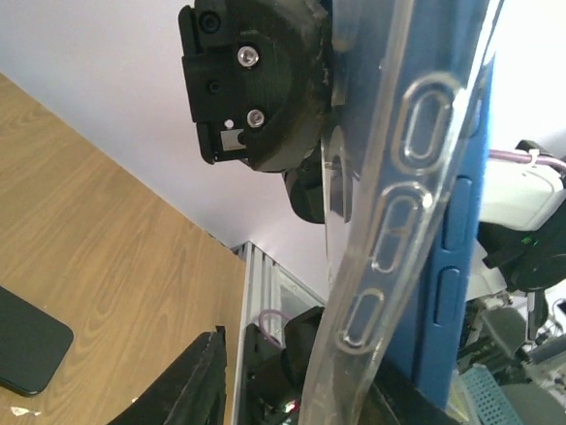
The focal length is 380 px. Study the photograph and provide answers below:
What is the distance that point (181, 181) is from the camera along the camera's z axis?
0.686m

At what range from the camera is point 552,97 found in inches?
24.41

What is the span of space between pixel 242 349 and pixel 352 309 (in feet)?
1.721

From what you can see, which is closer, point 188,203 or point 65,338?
point 65,338

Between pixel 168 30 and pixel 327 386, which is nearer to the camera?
pixel 327 386

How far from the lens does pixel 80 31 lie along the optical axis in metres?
0.551

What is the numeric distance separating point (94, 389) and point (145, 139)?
1.362 ft

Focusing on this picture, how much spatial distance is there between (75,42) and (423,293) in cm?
65.4

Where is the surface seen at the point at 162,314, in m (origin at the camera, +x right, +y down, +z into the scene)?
(-0.152, 0.129, 0.473)

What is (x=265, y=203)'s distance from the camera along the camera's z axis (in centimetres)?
71.8

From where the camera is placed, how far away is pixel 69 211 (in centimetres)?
46.3

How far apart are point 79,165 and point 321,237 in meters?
0.448

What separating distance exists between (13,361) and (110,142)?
16.46 inches

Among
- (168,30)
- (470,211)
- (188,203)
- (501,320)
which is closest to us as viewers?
(470,211)

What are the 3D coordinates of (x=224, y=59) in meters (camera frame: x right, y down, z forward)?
(-0.023, -0.061, 0.151)

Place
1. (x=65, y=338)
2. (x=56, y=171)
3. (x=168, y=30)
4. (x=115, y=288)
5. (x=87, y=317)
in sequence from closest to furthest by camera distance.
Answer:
(x=65, y=338), (x=87, y=317), (x=115, y=288), (x=56, y=171), (x=168, y=30)

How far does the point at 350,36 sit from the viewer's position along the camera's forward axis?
0.076 meters

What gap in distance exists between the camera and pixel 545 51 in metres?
0.580

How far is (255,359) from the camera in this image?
1.773 ft

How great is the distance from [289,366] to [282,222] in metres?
0.326

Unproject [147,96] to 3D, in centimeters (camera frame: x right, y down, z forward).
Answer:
(-21.6, -18.5, 60.4)

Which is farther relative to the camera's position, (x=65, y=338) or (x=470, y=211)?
(x=65, y=338)

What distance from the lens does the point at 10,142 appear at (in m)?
0.459
